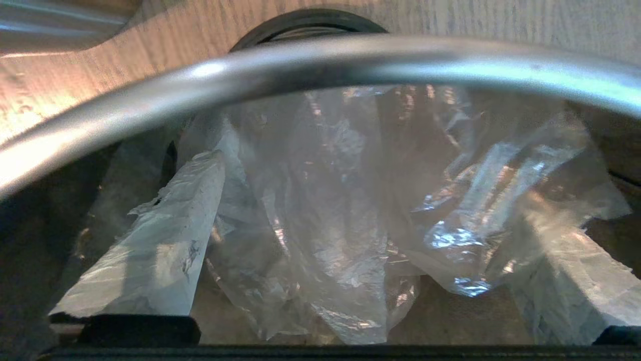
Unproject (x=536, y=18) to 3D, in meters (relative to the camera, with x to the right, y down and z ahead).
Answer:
(0.221, -0.168, 0.327)

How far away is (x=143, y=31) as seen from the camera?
31.3cm

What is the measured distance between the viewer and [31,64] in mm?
318

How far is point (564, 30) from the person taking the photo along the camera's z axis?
0.336 meters

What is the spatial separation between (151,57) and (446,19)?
29.8 centimetres

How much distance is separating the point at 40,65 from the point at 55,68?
0.014 meters

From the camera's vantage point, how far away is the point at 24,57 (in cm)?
31.6

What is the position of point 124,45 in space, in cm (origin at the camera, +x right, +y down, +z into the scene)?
(-19.5, -13.6, 31.6)

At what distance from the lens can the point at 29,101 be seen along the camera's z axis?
13.06 inches

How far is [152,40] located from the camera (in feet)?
1.037

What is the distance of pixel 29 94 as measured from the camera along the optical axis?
32.9 centimetres

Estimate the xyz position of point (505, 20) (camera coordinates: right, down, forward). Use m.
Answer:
(0.187, -0.165, 0.324)

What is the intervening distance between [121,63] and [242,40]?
0.413ft

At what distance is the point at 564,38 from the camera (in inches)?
13.35

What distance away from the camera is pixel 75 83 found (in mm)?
328

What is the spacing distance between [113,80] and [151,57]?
4.8 centimetres
